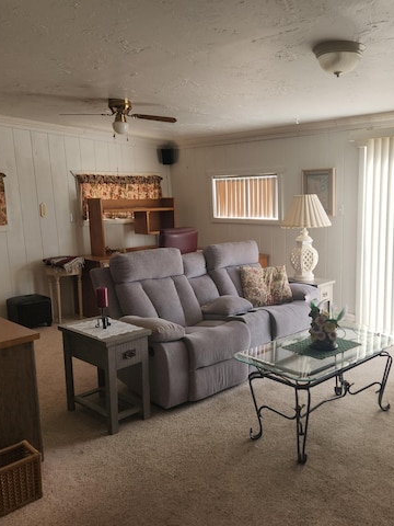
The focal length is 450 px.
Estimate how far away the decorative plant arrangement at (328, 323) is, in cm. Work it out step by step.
Opposite edges: (319, 303), (319, 350)
Real span ≈ 30.8 cm
Span in the image = 350 - 303 = 47 px
Depth = focal length × real span / span in the image = 450 × 30.8 / 47 = 294.9 cm
